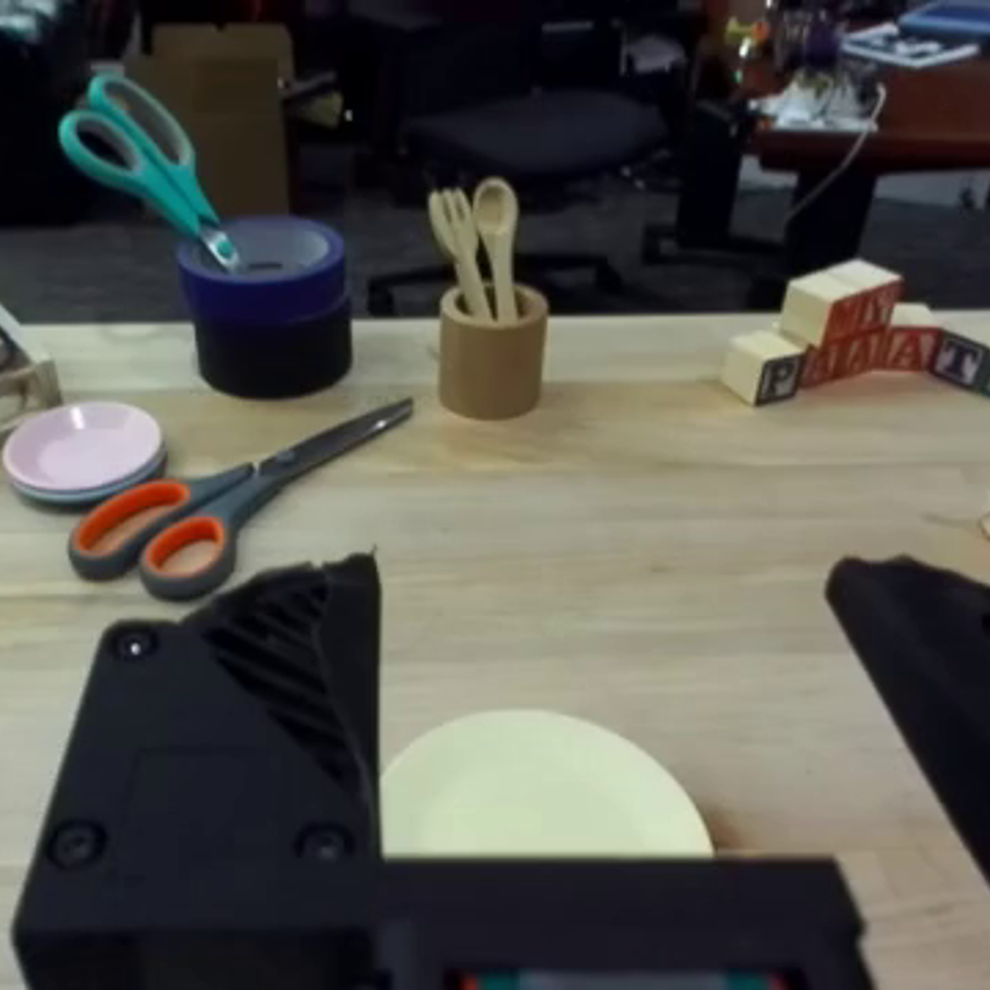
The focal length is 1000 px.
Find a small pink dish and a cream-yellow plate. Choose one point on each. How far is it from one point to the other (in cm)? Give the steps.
Small pink dish: pixel (86, 444), depth ≈ 52.5 cm
Cream-yellow plate: pixel (512, 782), depth ≈ 35.7 cm
Difference across the image ≈ 24.0 cm
Depth difference = 52.5 − 35.7 = 16.8 cm
Distance = √(difference across the image² + depth difference²) = √(24.0² + 16.8²) = 29.3 cm
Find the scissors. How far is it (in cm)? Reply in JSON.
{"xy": [163, 523], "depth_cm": 46.8}
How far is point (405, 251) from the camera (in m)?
2.904
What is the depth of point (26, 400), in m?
0.556
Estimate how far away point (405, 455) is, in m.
0.532
